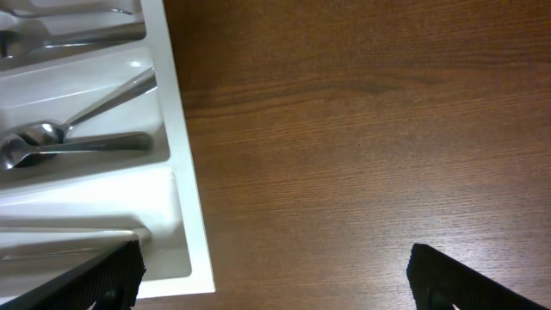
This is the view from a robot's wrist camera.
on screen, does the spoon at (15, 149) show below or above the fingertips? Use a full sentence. The spoon at (15, 149) appears above the fingertips in the image.
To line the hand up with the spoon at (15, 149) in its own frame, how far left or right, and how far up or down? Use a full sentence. In the end effector's frame, pointing the fingers straight at the spoon at (15, 149) calls for a shift of 10.8 inches to the left and 1.8 inches down.
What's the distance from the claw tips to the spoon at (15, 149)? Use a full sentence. The Euclidean distance from the gripper fingertips to the spoon at (15, 149) is 13.4 inches.
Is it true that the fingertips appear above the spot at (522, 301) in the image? Yes.
